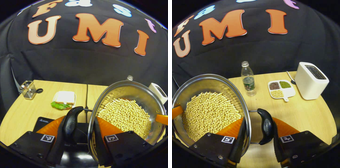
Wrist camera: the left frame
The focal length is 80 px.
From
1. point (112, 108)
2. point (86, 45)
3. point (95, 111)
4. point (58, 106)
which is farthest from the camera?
point (86, 45)

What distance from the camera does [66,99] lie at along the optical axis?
15.77 inches

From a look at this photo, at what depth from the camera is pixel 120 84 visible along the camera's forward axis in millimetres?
195

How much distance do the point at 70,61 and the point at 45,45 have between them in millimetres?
266

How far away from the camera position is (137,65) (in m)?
0.559

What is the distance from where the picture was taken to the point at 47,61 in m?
0.546

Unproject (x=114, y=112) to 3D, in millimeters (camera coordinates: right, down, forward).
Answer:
(90, 93, 188)

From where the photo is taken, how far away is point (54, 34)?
1.361ft

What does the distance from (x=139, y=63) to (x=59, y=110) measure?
2.605 feet

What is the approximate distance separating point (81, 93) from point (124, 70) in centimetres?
43.5

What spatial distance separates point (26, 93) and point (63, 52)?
42.2 centimetres

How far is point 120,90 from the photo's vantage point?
21.0cm

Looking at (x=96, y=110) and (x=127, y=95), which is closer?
(x=96, y=110)

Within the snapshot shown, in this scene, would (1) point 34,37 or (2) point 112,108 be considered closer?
(2) point 112,108

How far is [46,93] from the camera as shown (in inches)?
18.33

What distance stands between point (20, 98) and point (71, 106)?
370 millimetres

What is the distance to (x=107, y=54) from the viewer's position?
1.679 feet

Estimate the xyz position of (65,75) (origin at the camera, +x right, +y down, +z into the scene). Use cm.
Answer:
(-16.4, -8.2, 62.5)

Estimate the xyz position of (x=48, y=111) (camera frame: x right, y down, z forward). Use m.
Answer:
(-0.192, 0.172, 0.345)

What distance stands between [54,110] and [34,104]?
0.140 meters

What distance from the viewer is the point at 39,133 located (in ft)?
0.219

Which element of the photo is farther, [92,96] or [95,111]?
[92,96]

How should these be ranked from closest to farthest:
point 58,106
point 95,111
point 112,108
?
point 95,111 → point 112,108 → point 58,106
